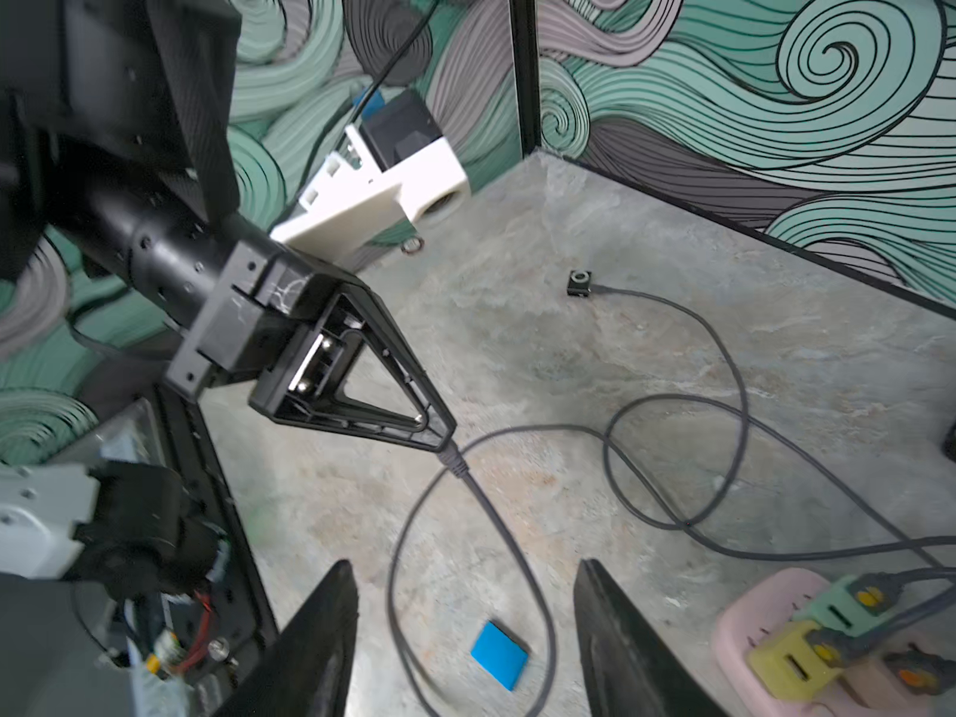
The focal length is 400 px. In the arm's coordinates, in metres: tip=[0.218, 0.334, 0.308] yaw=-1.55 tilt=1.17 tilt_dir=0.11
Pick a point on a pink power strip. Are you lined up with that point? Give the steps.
Pink power strip: at (745, 625)
Where the gripper would land if lowered vertically: (531, 680)
Offset right in the picture ≈ 0.161 m
Offset up in the picture ≈ 0.028 m
Picture right, in the arm's axes = (cos(yaw), sin(yaw)) = (cos(-1.55), sin(-1.55)) = (0.021, -1.000)
Picture up, in the arm's axes = (-sin(yaw), cos(yaw)) = (1.000, 0.021)
Move = offset right · picture right + offset up · picture up = 0.161 · (0.021, -1.000) + 0.028 · (1.000, 0.021) = (0.031, -0.160) m
New position = tip + move = (0.218, 0.334) + (0.031, -0.160) = (0.249, 0.174) m
Length of the move = √(0.031² + (-0.160)²) = 0.163 m
Lined up (within 0.02 m)? 0.163 ≥ 0.02, so no
